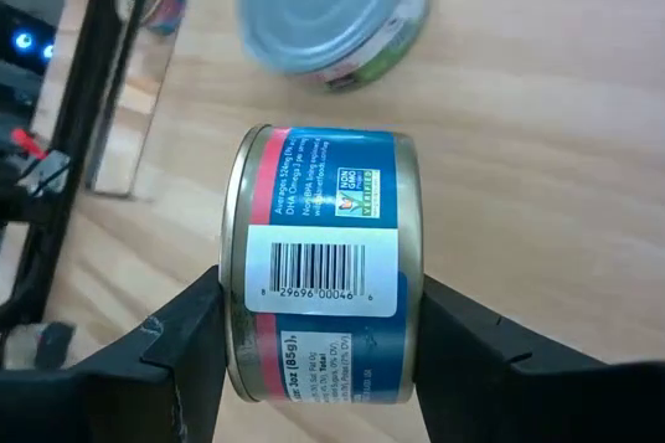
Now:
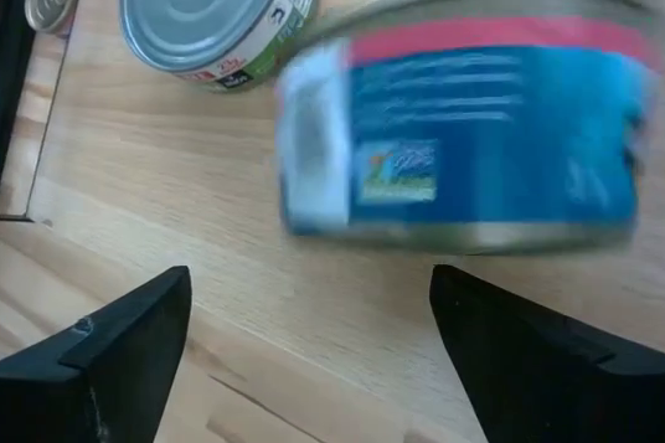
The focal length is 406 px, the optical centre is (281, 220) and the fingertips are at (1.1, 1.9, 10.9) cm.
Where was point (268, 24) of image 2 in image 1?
[385, 32]
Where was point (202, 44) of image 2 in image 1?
[319, 48]
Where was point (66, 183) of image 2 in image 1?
[166, 167]
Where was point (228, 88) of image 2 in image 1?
[332, 89]
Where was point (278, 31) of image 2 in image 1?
[391, 39]
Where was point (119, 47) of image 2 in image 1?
[227, 46]
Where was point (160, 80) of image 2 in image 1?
[266, 78]
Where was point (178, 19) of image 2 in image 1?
[294, 24]
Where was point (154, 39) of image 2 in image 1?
[269, 41]
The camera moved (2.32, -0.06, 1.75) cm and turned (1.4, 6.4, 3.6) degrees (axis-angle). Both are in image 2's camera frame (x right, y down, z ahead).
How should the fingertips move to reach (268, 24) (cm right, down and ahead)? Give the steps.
In image 1: (385, 32)
Lens distortion: small
With the camera's turn undone = (385, 32) rotated by (-1.4, -6.4, -3.6) degrees = (326, 43)
Shift in x = 326 - 268 = 58 px
Pixels from centre = 326 - 281 = 45 px
Depth = (focal length * move right - pixels from centre * move ahead) / shift = (406 * 2.32 - 45 * 1.75) / 58 = (941.92 - 78.75) / 58 = 863.17 / 58 = 14.9 cm
Right of the camera = (x - centre x) * depth / focal length = (268 - 281) * 14.9 / 406 = -0.5 cm
Down from the camera = (y - centre y) * depth / focal length = (24 - 220) * 14.9 / 406 = -7.2 cm
Offset = (right, down, depth) - fingertips = (-0.5, -7.2, 14.9) - (1.1, 1.9, 10.9) = (-1.6, -9.1, 4.0) cm
Between the fingers? no
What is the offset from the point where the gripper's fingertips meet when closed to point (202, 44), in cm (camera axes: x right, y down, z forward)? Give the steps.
In image 1: (319, 48)
Lens distortion: small
With the camera's turn undone = (319, 48) rotated by (-1.4, -6.4, -3.6) degrees = (263, 59)
Shift in x = 263 - 202 = 61 px
Pixels from centre = 263 - 281 = -18 px
Depth = (focal length * move right - pixels from centre * move ahead) / shift = (406 * 2.32 - (-18) * 1.75) / 61 = (941.92 - (-31.5)) / 61 = 973.42 / 61 = 16.0 cm
Right of the camera = (x - centre x) * depth / focal length = (202 - 281) * 16.0 / 406 = -3.1 cm
Down from the camera = (y - centre y) * depth / focal length = (44 - 220) * 16.0 / 406 = -6.9 cm
Offset = (right, down, depth) - fingertips = (-3.1, -6.9, 16.0) - (1.1, 1.9, 10.9) = (-4.2, -8.8, 5.1) cm
Between the fingers? no
